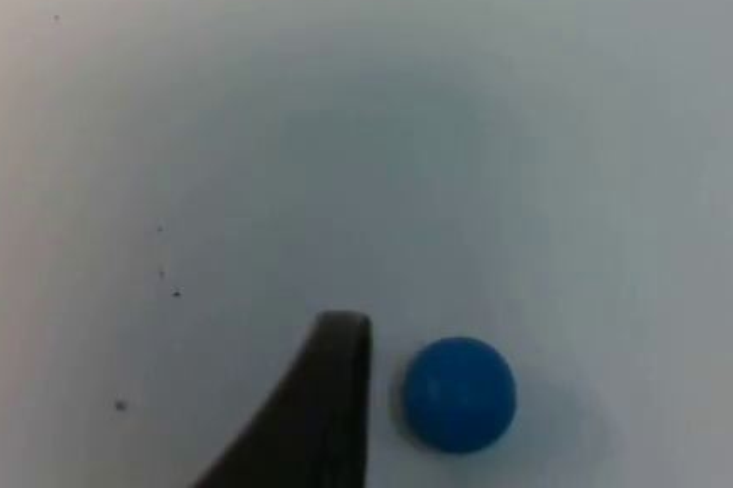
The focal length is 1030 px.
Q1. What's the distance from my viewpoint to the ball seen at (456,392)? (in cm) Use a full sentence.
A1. Looking through the camera, the ball seen at (456,392) is about 38.2 centimeters away.

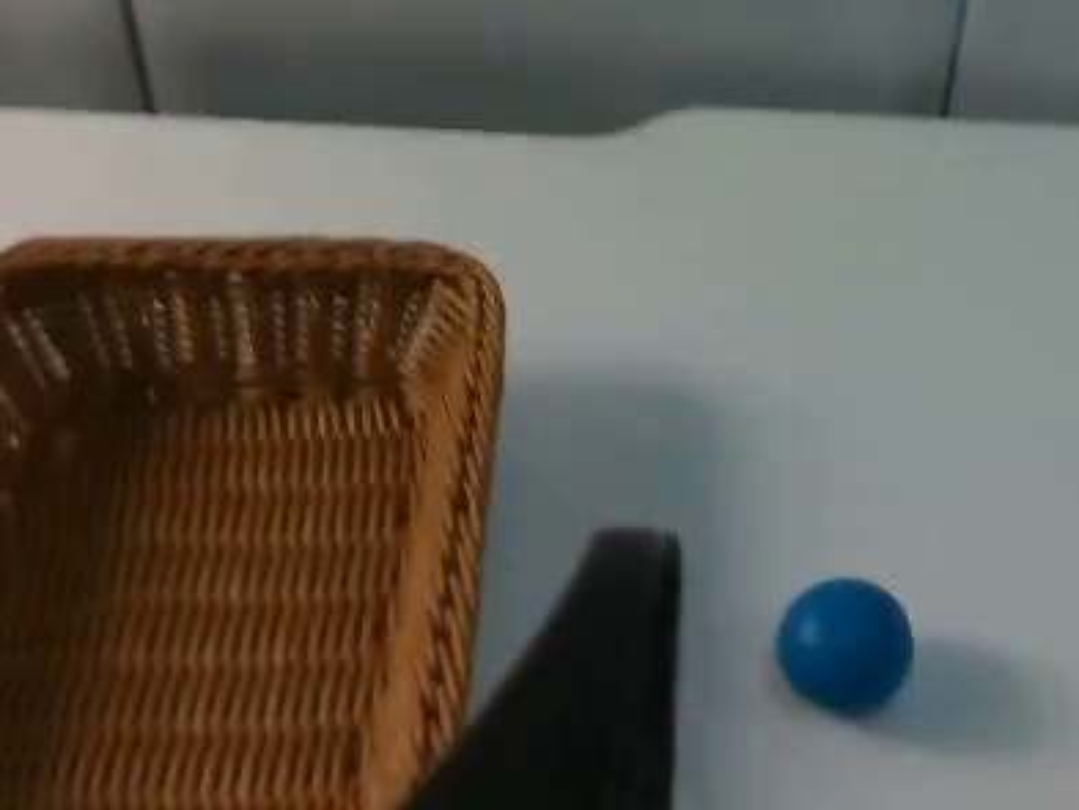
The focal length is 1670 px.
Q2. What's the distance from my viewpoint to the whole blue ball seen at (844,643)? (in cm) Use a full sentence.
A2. Looking through the camera, the whole blue ball seen at (844,643) is about 51.9 centimeters away.

